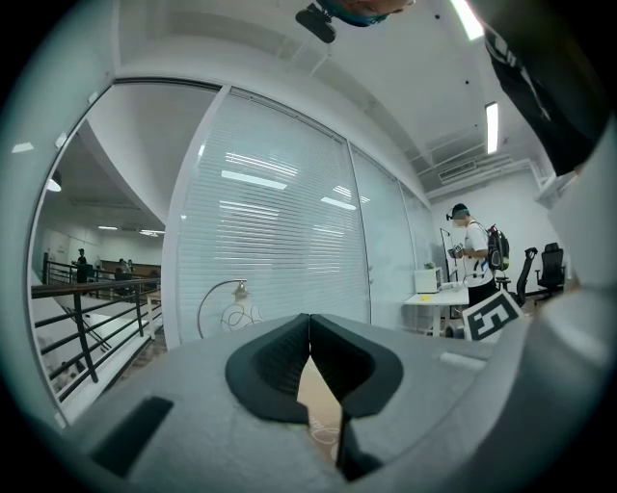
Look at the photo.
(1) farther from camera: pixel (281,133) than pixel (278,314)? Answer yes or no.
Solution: Yes
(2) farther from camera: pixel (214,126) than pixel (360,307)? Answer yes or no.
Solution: No
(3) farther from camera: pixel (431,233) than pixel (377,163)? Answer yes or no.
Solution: Yes
